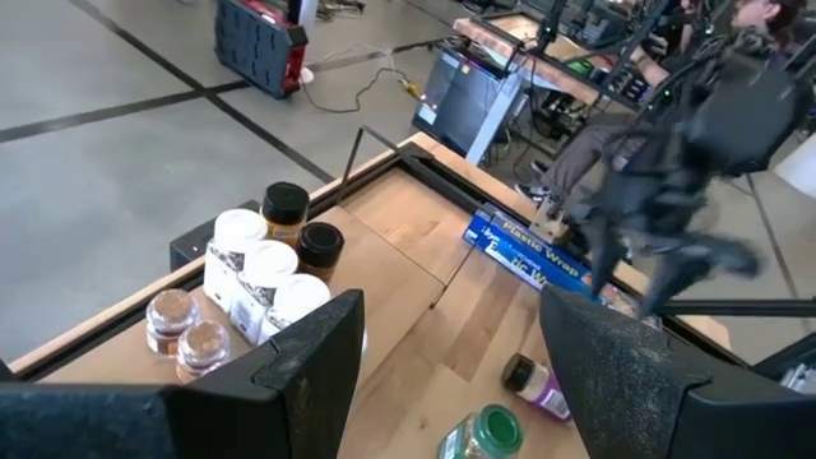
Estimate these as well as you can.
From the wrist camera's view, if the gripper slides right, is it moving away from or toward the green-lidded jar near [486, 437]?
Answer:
Toward.
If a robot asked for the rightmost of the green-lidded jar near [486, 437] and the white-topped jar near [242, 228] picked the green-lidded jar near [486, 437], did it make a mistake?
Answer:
No.
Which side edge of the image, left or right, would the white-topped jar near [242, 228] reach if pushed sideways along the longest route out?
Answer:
Right.
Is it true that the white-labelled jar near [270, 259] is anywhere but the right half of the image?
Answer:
Yes.
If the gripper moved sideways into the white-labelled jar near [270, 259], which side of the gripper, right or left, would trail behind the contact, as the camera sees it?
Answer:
Right.
